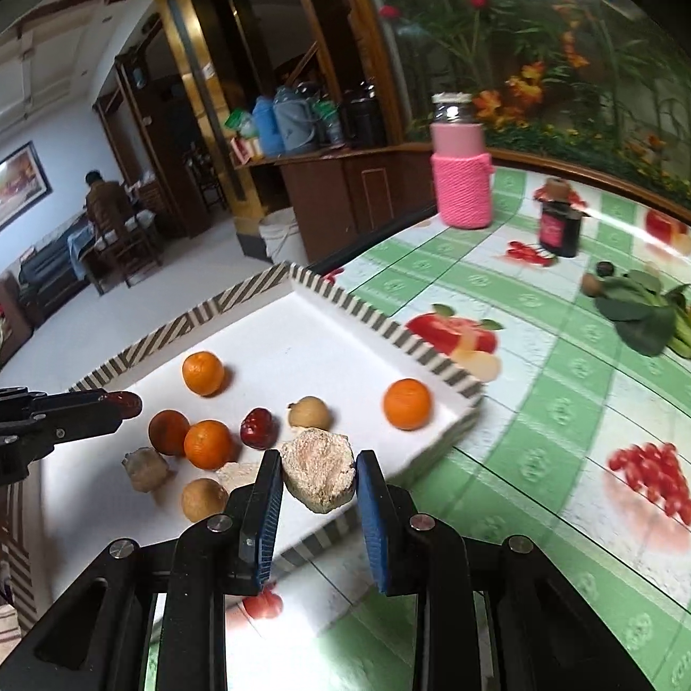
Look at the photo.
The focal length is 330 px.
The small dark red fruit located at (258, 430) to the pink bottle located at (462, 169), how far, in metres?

0.378 meters

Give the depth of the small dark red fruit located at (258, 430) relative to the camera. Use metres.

0.201 meters

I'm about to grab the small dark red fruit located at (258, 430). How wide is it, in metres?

0.023 meters

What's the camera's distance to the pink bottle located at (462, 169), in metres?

0.312 meters

